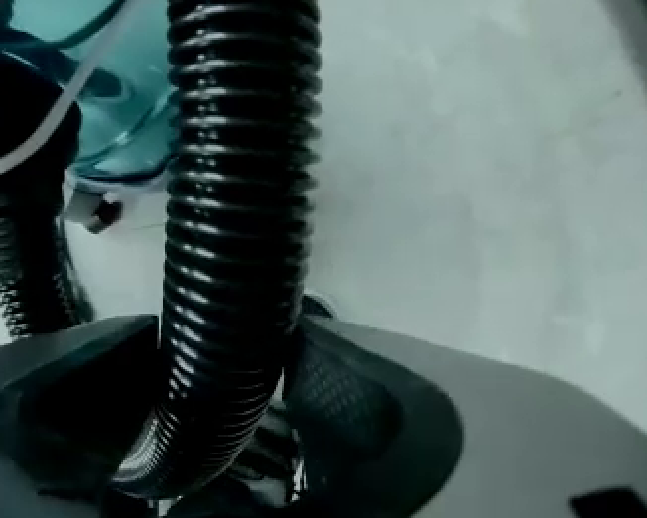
**Question:** the depth at the hose at (239, 64)?
(A) 2.3 in (B) 4.6 in
**Answer:** A

**Question:** Point (376, 74) is how far from the camera?
(A) 30.2 in (B) 14.2 in
**Answer:** B

**Question:** Between point (221, 114) and point (18, 251), what's closest to the camera?
(A) point (221, 114) (B) point (18, 251)
**Answer:** A

**Question:** From the camera's viewpoint, is point (324, 219) closer in than point (82, 40)?
(A) Yes (B) No
**Answer:** B

**Question:** Find the distance between point (290, 149) and the camera.
(A) 2.8 in (B) 1.3 in (C) 6.0 in (D) 12.8 in
**Answer:** A

**Question:** I want to know how far point (403, 213) is from the camera.
(A) 15.1 in (B) 7.3 in
**Answer:** A

**Question:** how far is it point (221, 114) to the hose at (239, 64)
Report lengths in inches.
**Answer:** 0.5 in

